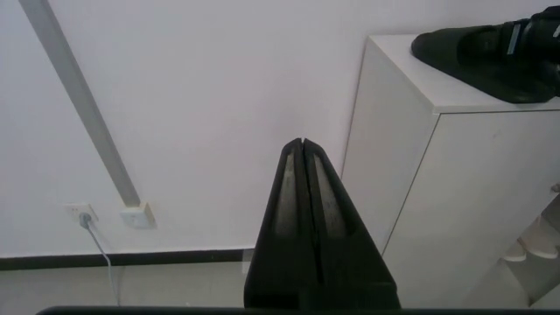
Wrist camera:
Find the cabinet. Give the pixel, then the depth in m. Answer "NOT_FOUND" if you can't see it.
[455, 193], 0.346 meters
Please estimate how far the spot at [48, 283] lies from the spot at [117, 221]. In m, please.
Approx. 0.305 meters.
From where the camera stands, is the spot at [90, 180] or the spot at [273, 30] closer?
The spot at [273, 30].
